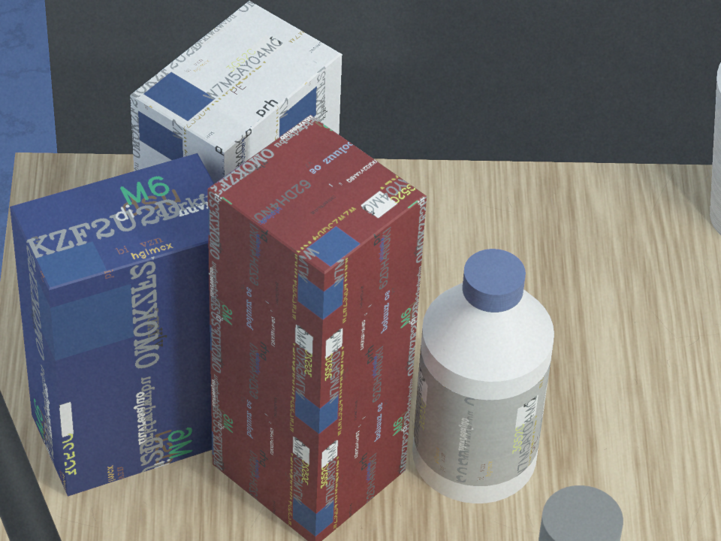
Query: Estimate how far from the lens point x=107, y=405 is.
Result: about 4.1 ft
Query: How far is the bottle seen at x=482, y=382 from me, looking through this camera?
Result: about 4.0 ft
Query: Give me the direct distance from the box seen at x=312, y=325 to the bottle seen at x=482, y=382.
Result: about 0.4 ft
Query: What's the distance between point x=123, y=122 and point x=330, y=391?
Result: about 2.2 ft
Query: The box seen at x=312, y=325 — depth?
Result: about 3.8 ft
Query: How far away from the viewer does point x=61, y=537 sit?
Result: about 4.2 ft
Query: How far apart are point x=225, y=318 and point x=89, y=316 in real space, point to point?
Result: about 0.2 ft
Query: Is point x=123, y=122 further away from the camera than point x=225, y=318?
Result: yes
